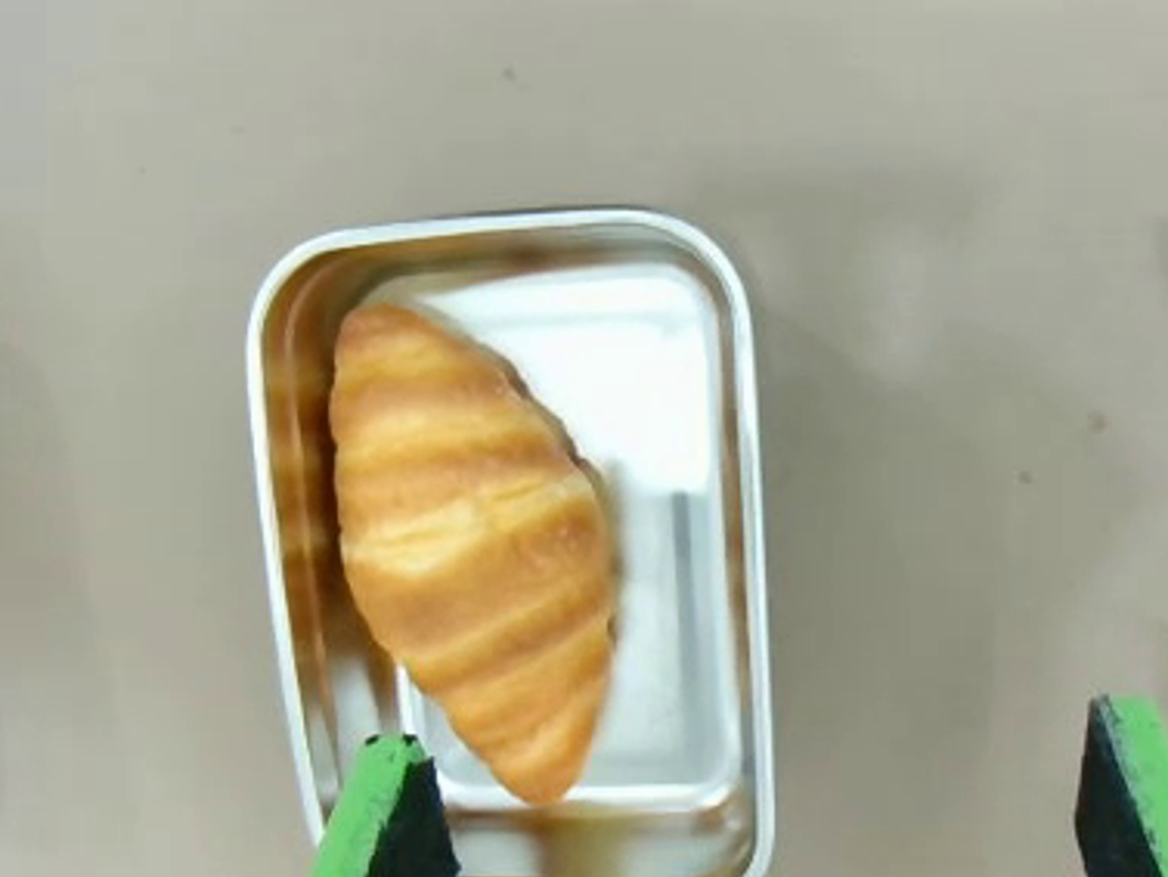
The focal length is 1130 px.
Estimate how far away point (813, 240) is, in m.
0.306
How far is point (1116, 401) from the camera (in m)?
0.308
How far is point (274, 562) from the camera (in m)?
0.271
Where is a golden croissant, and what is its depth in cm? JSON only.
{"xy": [475, 528], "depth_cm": 27.7}
